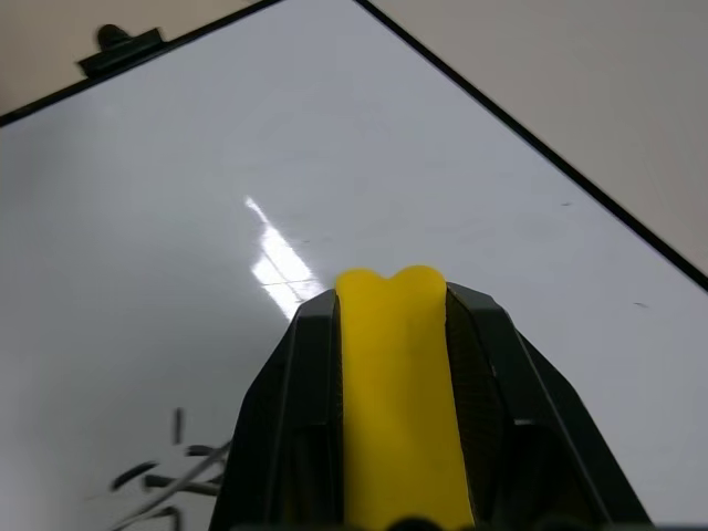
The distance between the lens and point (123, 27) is 16.0 centimeters.
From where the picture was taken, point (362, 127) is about 14.2 centimeters away.
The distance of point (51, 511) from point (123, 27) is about 15.9 centimeters.
